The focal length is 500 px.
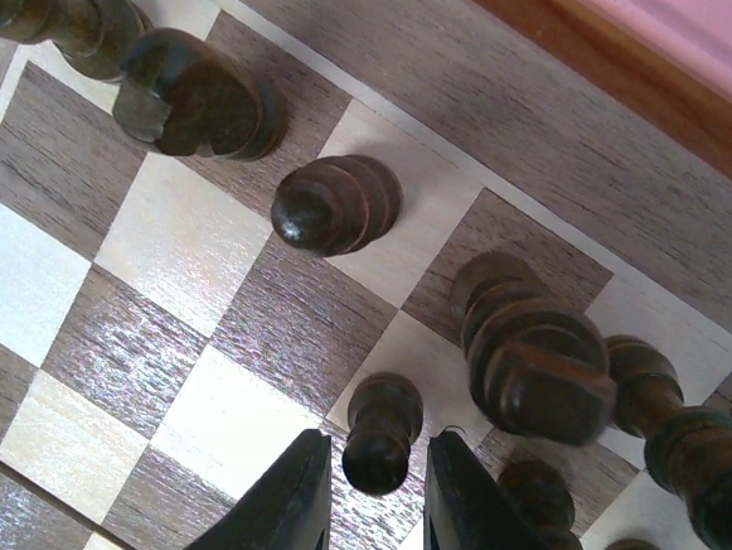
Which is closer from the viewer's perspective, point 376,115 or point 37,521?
point 376,115

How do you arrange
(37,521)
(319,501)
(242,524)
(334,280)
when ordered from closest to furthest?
(242,524)
(319,501)
(334,280)
(37,521)

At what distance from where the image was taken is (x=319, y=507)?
0.256 ft

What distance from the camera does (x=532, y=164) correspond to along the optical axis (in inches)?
3.67

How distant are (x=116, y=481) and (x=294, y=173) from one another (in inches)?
3.85

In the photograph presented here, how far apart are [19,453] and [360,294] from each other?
93 mm

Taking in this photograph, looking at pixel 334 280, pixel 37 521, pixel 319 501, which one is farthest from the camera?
pixel 37 521

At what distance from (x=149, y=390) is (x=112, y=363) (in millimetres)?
10

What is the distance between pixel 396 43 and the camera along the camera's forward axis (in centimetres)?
9.3

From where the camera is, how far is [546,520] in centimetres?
8.9

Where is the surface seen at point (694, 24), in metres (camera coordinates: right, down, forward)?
(0.071, -0.054, 0.104)

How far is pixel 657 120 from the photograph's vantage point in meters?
0.111

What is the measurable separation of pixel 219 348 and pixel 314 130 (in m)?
0.051

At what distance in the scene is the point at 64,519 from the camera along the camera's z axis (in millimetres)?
121

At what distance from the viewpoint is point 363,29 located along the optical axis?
0.093 metres

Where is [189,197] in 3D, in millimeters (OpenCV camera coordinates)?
(-36, -16, 103)

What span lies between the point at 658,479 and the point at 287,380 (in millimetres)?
71

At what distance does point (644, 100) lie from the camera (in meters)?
0.111

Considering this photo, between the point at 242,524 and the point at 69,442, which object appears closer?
the point at 242,524

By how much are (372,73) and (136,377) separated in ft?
0.273

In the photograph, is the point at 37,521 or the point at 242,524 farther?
the point at 37,521

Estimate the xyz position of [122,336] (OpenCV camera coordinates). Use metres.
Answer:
(-0.054, 0.014, 0.111)

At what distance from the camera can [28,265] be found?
0.111 m
